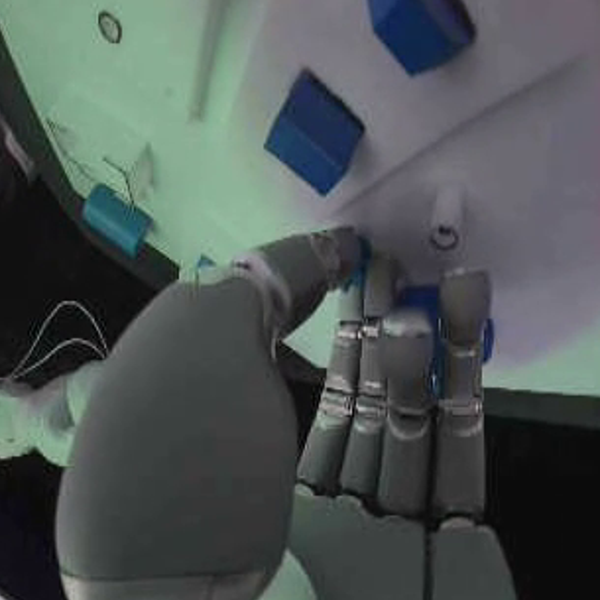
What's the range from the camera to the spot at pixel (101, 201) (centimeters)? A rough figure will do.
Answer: 18 cm.
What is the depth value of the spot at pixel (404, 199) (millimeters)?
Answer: 92 mm.
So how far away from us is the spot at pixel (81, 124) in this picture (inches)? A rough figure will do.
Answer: 4 in.
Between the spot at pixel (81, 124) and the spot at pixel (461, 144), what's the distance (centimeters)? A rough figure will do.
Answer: 18 cm.
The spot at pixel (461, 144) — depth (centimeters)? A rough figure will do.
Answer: 7 cm.
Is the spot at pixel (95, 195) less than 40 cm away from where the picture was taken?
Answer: Yes.
